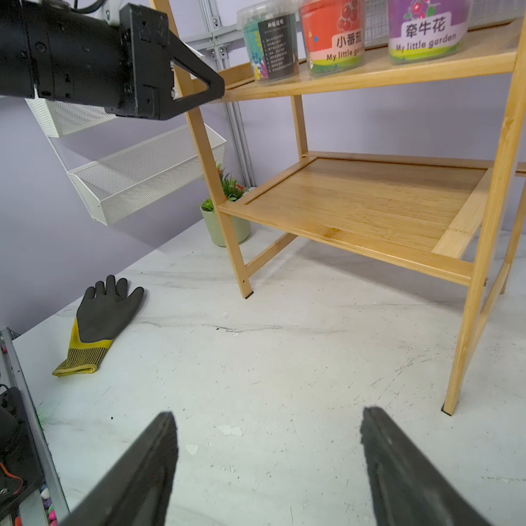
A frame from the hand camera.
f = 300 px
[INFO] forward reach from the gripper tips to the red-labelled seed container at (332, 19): 246 mm
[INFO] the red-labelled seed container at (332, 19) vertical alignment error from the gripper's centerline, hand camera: up by 144 mm
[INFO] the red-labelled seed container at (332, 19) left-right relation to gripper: right
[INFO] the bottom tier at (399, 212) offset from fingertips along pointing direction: 259 mm
